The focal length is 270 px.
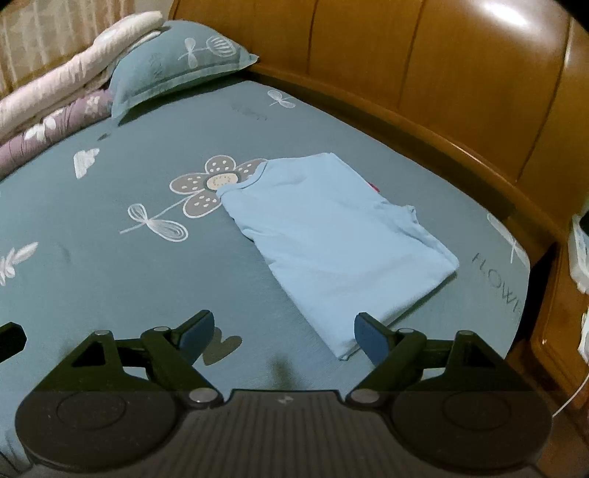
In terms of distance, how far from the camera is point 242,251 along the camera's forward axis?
31.4 centimetres

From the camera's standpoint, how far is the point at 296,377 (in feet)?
0.743

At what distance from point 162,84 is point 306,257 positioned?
2.086 ft

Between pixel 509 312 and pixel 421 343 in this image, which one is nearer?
pixel 421 343

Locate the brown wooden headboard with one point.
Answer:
(442, 74)

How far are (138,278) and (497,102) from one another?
22.08 inches

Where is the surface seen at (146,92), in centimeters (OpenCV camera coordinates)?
(-36.3, -41.5, 55.6)

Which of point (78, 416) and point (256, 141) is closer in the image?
point (78, 416)

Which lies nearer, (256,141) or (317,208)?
(317,208)

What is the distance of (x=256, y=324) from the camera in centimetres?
25.9

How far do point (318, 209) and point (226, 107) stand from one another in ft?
1.415

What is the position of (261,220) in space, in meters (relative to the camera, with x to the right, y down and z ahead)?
(-0.030, -0.037, 0.322)

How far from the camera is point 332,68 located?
486 mm

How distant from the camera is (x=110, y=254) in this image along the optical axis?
1.011 feet

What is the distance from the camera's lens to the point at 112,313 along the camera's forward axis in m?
0.256

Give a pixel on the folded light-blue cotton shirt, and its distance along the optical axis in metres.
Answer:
(331, 235), 0.295 metres

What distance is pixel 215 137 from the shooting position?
1.592ft

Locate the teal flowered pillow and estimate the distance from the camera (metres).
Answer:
(173,63), 0.555 metres

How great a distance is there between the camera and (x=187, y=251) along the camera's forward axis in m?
0.313

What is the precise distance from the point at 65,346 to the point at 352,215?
0.369m

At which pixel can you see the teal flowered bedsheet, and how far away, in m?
[147,279], 0.286 m
